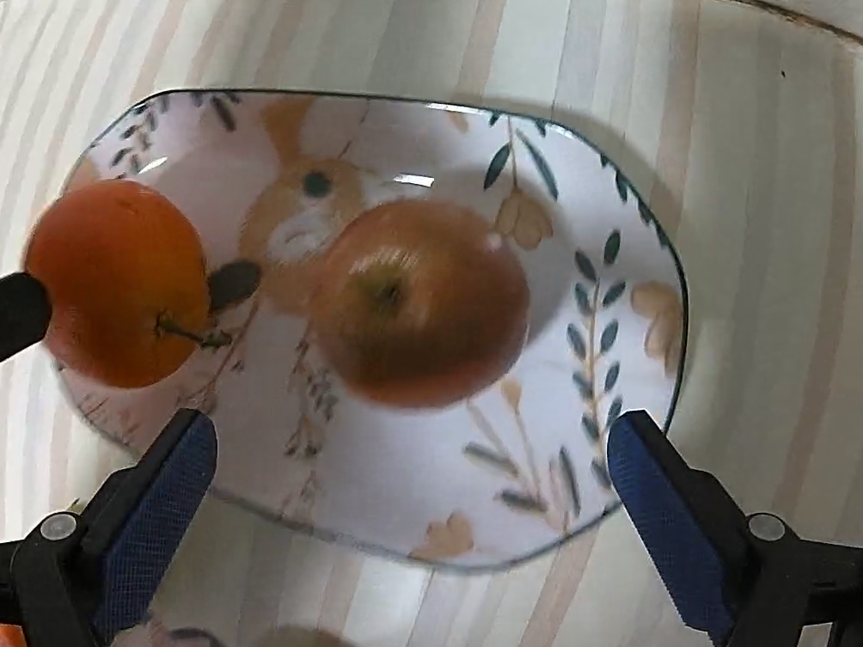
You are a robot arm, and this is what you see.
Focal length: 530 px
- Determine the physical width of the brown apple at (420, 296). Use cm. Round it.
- 6 cm.
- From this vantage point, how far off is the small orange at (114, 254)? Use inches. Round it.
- 6 in.
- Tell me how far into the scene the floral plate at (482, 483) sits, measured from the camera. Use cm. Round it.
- 18 cm.
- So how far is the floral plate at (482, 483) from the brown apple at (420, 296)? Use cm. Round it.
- 9 cm.
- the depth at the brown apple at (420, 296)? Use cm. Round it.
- 13 cm.
